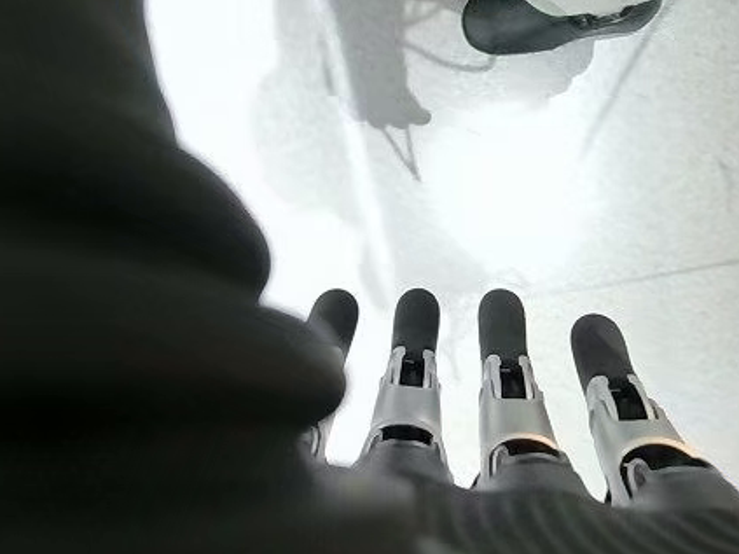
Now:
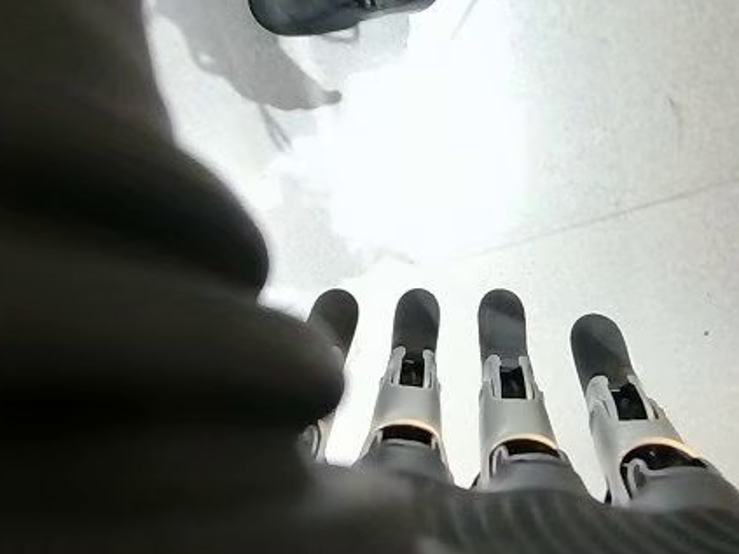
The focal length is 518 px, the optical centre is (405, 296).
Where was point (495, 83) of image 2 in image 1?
[529, 136]
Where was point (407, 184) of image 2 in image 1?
[436, 229]
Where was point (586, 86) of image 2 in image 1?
[625, 143]
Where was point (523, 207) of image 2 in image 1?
[552, 260]
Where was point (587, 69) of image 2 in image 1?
[628, 126]
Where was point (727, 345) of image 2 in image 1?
out of view
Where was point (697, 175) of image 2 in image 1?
out of view
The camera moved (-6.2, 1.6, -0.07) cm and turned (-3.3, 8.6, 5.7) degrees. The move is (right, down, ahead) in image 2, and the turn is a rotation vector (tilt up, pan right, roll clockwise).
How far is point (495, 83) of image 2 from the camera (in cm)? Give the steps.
Same point in image 1: (529, 136)
Lens distortion: small
With the camera's turn undone = (529, 136) rotated by (3.3, -8.6, -5.7) degrees = (433, 99)
Shift in x = 433 - 495 = -62 px
Pixels from centre = 433 - 405 = 28 px
Depth = (focal length × move right - pixels from centre × move ahead) / shift = (518 × (-6.2) - 28 × (-0.07)) / (-62) = (-3211.6 - (-1.96)) / (-62) = -3209.64 / (-62) = 51.8 cm
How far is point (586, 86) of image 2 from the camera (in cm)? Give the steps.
Same point in image 1: (625, 143)
Lens distortion: small
With the camera's turn undone = (625, 143) rotated by (3.3, -8.6, -5.7) degrees = (525, 101)
Shift in x = 525 - 586 = -61 px
Pixels from centre = 525 - 405 = 120 px
Depth = (focal length × move right - pixels from centre × move ahead) / shift = (518 × (-6.2) - 120 × (-0.07)) / (-61) = (-3211.6 - (-8.4)) / (-61) = -3203.2 / (-61) = 52.5 cm
